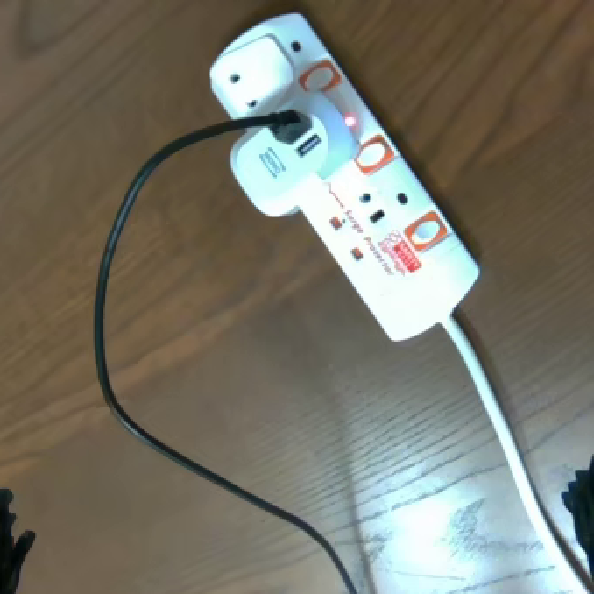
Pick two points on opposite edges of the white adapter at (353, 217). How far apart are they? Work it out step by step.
True size ≈ 20.5 cm
Endpoints: (232, 43), (430, 326)
Size in the image = √((430 − 232)² + (326 − 43)²) = 345 px
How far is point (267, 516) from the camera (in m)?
0.42
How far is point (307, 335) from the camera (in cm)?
38.5
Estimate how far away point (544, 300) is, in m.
0.34
